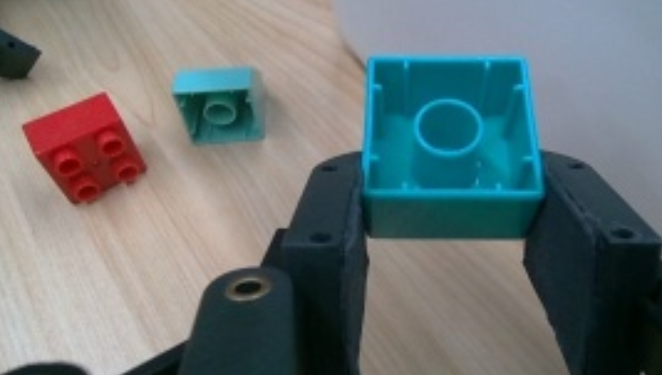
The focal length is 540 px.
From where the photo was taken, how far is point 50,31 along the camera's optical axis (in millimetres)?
304

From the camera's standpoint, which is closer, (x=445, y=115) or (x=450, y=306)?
(x=445, y=115)

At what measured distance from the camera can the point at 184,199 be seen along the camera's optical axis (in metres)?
0.228

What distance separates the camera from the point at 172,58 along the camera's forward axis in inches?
11.15

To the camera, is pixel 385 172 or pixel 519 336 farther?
pixel 519 336

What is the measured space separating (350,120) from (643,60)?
15.1 centimetres

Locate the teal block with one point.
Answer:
(450, 147)

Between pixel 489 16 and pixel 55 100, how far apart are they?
212 millimetres

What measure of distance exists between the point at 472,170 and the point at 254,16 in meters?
0.236

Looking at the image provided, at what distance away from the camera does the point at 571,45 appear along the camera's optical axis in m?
0.125

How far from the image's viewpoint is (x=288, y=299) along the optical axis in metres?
0.068

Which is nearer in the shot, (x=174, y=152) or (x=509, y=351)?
(x=509, y=351)

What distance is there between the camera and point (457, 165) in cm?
9.2

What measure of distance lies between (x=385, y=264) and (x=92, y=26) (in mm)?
214

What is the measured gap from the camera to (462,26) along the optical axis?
16.4 centimetres

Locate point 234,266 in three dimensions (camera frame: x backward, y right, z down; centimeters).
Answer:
(-20.8, -3.5, 2.9)

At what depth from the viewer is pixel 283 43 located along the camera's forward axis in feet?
0.935

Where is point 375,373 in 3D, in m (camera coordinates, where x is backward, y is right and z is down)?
(-0.179, 0.015, 0.061)
